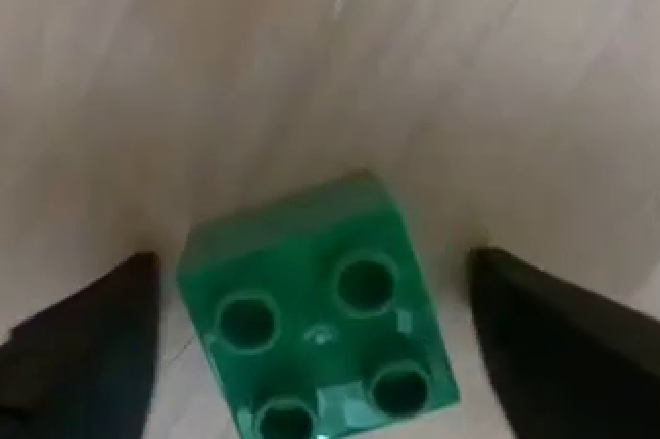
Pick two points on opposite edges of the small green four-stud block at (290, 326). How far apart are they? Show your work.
True span ≈ 2.6 cm
Opposite edges: (206, 355), (423, 282)
Span in the image = sqrt((423 - 206)^2 + (355 - 282)^2) = 229 px
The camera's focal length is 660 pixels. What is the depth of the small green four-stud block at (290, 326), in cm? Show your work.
Distance from the camera = focal length * true span / span in the image = 660 * 2.6 / 229 = 7.5 cm
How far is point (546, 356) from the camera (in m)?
0.078
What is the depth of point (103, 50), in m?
0.081
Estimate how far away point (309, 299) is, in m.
0.073
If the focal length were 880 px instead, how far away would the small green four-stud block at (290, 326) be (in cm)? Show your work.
Distance from the camera = focal length * true span / span in the image = 880 * 2.6 / 229 = 10.0 cm
